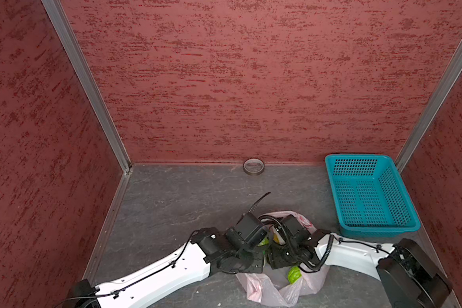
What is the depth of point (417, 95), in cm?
103.0
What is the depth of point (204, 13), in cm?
80.6
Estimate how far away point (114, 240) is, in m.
1.008
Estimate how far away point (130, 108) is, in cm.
106.1
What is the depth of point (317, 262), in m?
0.687
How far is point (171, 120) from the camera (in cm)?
109.9
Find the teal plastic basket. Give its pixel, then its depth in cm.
(372, 198), 113.0 cm
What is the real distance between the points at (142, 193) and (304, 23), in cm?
82.7
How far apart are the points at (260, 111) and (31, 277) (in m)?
0.856
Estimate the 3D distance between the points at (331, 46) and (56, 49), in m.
0.820
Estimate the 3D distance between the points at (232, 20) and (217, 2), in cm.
6.1
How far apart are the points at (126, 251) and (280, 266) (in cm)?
53.3
